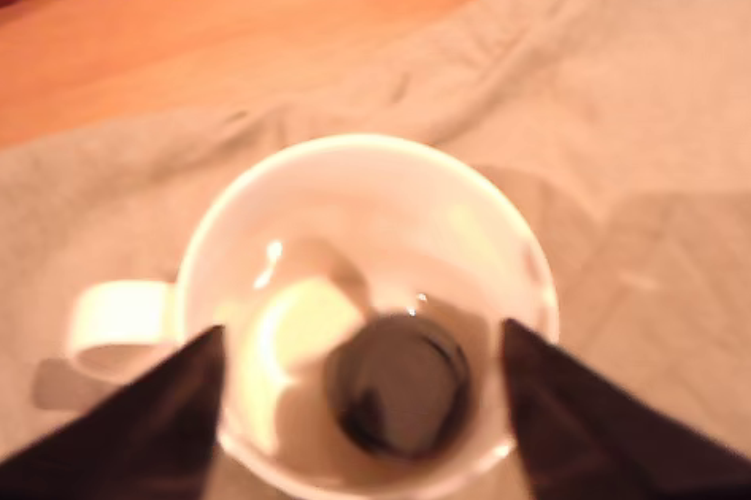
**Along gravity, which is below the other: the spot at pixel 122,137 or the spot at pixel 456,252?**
the spot at pixel 122,137

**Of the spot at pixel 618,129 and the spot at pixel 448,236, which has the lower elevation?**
the spot at pixel 618,129

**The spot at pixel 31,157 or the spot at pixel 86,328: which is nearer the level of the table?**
the spot at pixel 31,157

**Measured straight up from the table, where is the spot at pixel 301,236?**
about 5.5 cm

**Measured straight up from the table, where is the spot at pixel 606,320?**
about 0.0 cm

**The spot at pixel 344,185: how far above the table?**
about 7.0 cm

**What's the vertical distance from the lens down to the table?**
about 22.3 cm

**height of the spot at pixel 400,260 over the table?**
about 5.2 cm

